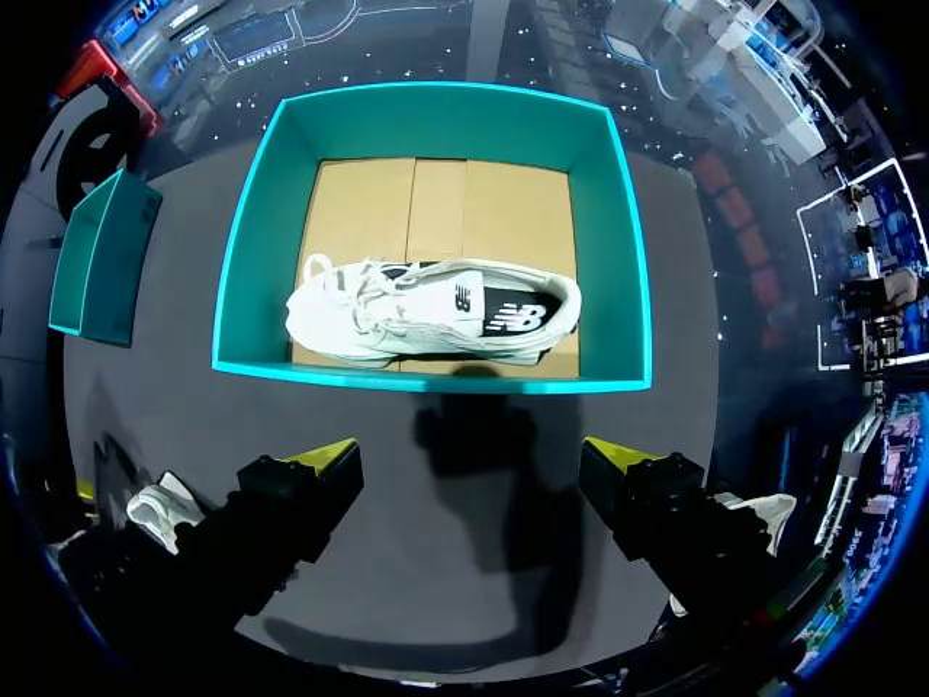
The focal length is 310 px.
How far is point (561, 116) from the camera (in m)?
0.27
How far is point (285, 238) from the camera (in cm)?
30.3
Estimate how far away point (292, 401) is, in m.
0.33
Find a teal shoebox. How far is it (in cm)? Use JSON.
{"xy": [408, 119], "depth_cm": 28.8}
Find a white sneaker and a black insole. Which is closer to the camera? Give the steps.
White sneaker: at (369, 312), depth: about 25.5 cm
Black insole: at (511, 311), depth: about 30.6 cm
Compare the depths: 25.5 < 30.6
Closer to the camera: white sneaker
